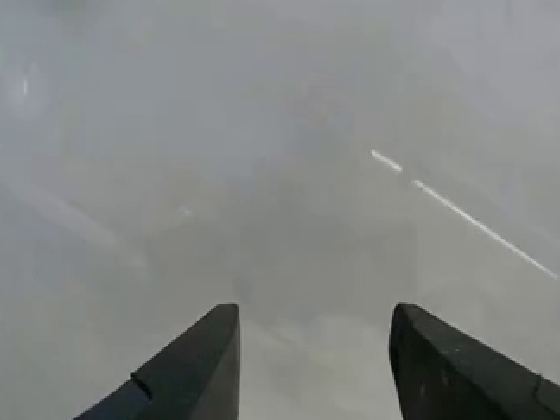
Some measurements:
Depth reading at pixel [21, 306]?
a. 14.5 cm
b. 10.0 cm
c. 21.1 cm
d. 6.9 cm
c

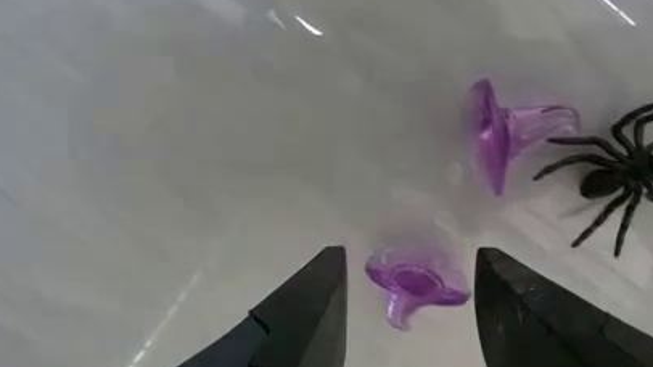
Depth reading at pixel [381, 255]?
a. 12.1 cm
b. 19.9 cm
a

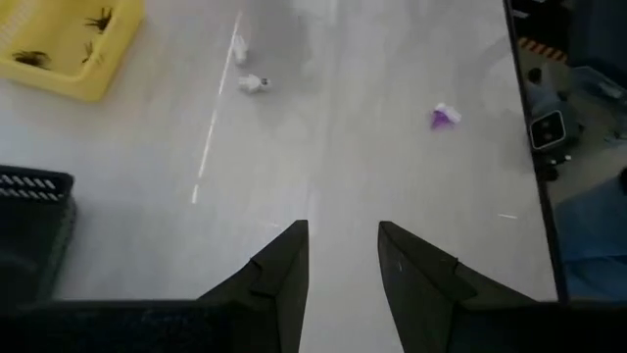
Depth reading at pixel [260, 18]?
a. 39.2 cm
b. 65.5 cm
a

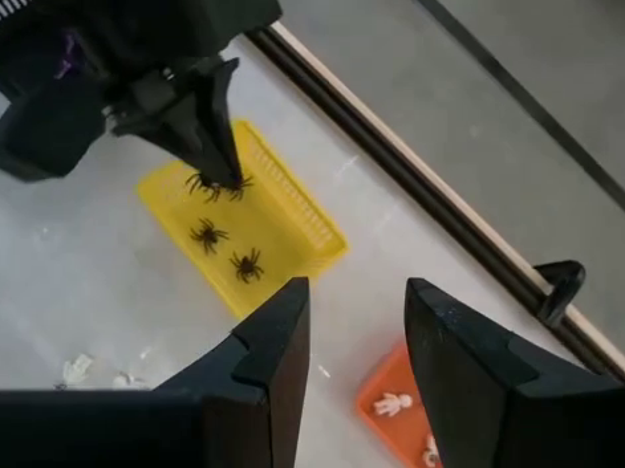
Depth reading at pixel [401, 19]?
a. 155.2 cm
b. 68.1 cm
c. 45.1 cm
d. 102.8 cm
a

